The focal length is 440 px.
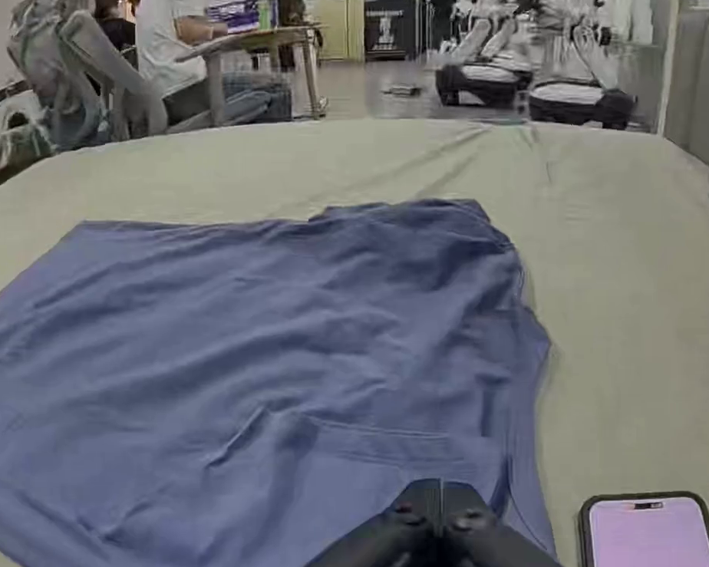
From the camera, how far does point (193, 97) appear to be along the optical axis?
1.472 metres

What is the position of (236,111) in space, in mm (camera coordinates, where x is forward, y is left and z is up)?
(1589, 474, 651)

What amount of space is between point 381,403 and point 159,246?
37.8cm

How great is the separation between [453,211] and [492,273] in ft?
0.291

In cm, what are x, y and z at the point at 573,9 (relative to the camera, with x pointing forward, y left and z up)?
(215.2, -127.8, 175.6)

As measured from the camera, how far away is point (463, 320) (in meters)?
0.356

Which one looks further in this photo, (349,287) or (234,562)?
(349,287)

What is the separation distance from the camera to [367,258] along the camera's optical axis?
436mm

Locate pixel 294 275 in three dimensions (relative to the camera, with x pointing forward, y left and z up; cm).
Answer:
(43.9, 6.1, 0.8)

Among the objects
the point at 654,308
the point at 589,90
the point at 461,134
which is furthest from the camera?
the point at 589,90

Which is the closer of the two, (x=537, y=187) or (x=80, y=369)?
(x=80, y=369)

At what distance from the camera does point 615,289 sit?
0.370 m

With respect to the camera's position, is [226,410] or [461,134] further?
[461,134]

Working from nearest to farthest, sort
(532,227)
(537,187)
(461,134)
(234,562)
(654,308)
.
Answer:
(234,562), (654,308), (532,227), (537,187), (461,134)

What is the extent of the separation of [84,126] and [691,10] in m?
2.206

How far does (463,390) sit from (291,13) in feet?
7.420

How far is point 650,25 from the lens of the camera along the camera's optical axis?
7.913ft

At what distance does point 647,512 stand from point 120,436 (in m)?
0.352

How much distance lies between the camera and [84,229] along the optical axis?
61.9 cm

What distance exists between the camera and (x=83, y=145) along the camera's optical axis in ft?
5.622

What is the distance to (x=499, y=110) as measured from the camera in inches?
133.23

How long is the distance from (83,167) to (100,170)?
0.140 metres

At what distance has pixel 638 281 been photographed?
0.377 metres
